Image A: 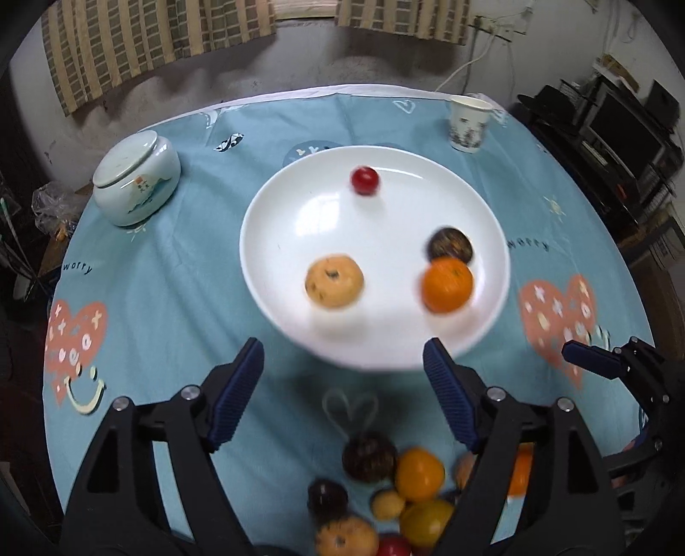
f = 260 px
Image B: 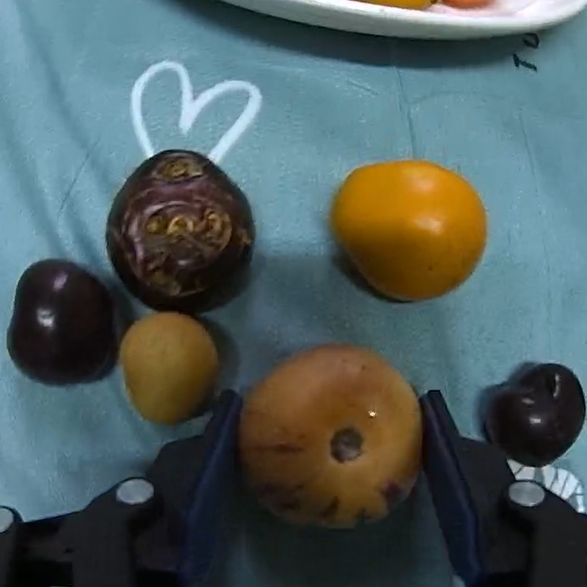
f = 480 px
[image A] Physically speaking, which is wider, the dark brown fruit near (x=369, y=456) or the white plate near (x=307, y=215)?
white plate

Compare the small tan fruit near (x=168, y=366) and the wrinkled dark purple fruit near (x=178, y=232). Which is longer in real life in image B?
wrinkled dark purple fruit

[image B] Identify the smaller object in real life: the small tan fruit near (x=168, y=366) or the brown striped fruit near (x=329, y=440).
small tan fruit

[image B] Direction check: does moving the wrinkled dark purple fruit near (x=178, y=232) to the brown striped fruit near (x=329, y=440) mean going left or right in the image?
right

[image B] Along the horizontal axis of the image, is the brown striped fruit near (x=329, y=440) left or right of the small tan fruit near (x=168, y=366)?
right

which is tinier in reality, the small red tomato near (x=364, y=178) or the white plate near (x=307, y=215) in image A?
small red tomato

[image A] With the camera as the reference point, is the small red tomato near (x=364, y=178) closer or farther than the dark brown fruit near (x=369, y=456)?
farther

